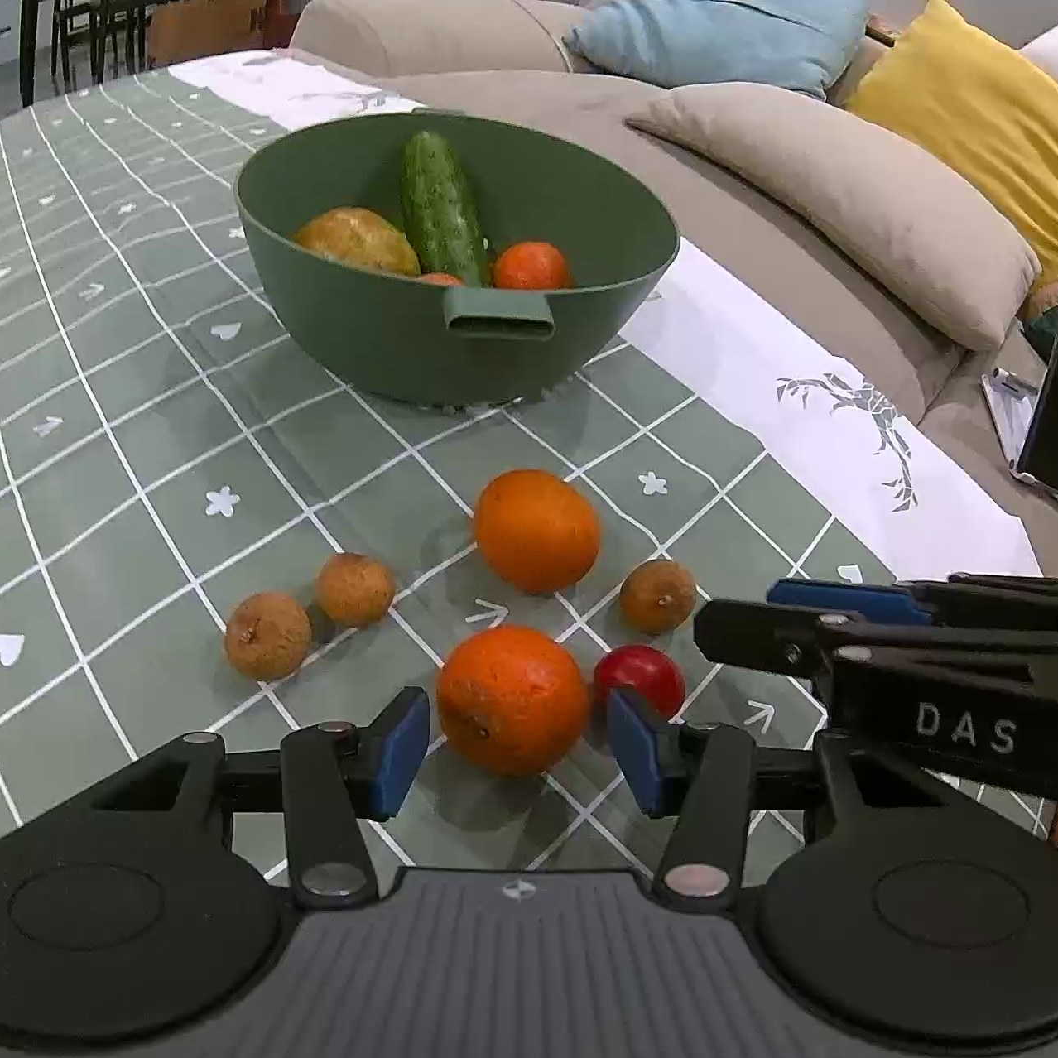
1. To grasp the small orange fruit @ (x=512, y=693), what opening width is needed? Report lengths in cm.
3.9cm
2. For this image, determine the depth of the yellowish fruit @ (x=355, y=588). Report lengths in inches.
7.2in
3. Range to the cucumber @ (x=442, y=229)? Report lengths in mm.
260mm
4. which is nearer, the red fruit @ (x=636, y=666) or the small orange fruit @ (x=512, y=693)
the small orange fruit
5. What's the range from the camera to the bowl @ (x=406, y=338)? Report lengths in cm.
19.8cm
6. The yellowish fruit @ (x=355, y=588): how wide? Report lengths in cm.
2.4cm
